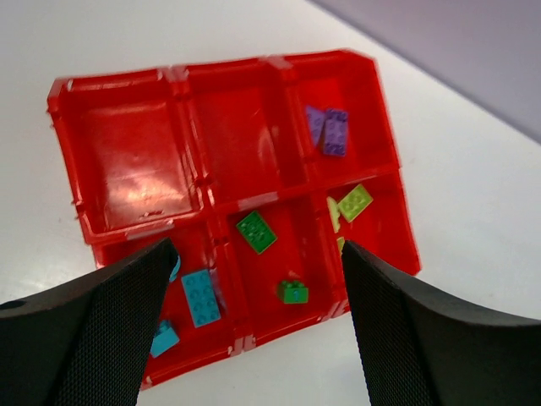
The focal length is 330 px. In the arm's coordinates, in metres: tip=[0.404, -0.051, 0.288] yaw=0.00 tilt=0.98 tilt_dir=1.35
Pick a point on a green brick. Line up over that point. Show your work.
Green brick: pixel (252, 226)
Going straight down, the gripper lands at: (196, 232)
Offset right in the image ≈ 0.067 m
Offset up in the image ≈ 0.008 m
Image right, in the arm's axes = (cos(yaw), sin(yaw)) = (cos(0.00), sin(0.00)) = (1.000, 0.000)
Image up, in the arm's axes = (-sin(yaw), cos(yaw)) = (0.000, 1.000)
Move = offset right · image right + offset up · image up = 0.067 · (1.000, 0.000) + 0.008 · (0.000, 1.000) = (0.067, 0.008) m
Goal = tip + move = (0.404, -0.051) + (0.067, 0.008) = (0.471, -0.043) m
Distance to move = √(0.067² + 0.008²) = 0.067 m
Lined up before moving (within 0.02 m)? 0.067 ≥ 0.02, so no
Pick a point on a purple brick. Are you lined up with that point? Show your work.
Purple brick: pixel (335, 134)
Going straight down, the gripper lands at: (196, 232)
Offset right in the image ≈ 0.178 m
Offset up in the image ≈ 0.132 m
Image right, in the arm's axes = (cos(yaw), sin(yaw)) = (cos(0.00), sin(0.00)) = (1.000, 0.000)
Image up, in the arm's axes = (-sin(yaw), cos(yaw)) = (0.000, 1.000)
Move = offset right · image right + offset up · image up = 0.178 · (1.000, 0.000) + 0.132 · (0.000, 1.000) = (0.178, 0.132) m
Goal = tip + move = (0.404, -0.051) + (0.178, 0.132) = (0.582, 0.081) m
Distance to move = √(0.178² + 0.132²) = 0.222 m
Lined up (within 0.02 m)? 0.222 ≥ 0.02, so no
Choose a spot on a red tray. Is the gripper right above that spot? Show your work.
Red tray: pixel (216, 126)
Going straight down, the gripper lands at: (196, 232)
Offset right in the image ≈ 0.022 m
Offset up in the image ≈ 0.134 m
Image right, in the arm's axes = (cos(yaw), sin(yaw)) = (cos(0.00), sin(0.00)) = (1.000, 0.000)
Image up, in the arm's axes = (-sin(yaw), cos(yaw)) = (0.000, 1.000)
Move = offset right · image right + offset up · image up = 0.022 · (1.000, 0.000) + 0.134 · (0.000, 1.000) = (0.022, 0.134) m
Goal = tip + move = (0.404, -0.051) + (0.022, 0.134) = (0.426, 0.083) m
Distance to move = √(0.022² + 0.134²) = 0.136 m
Lined up (within 0.02 m)? 0.136 ≥ 0.02, so no
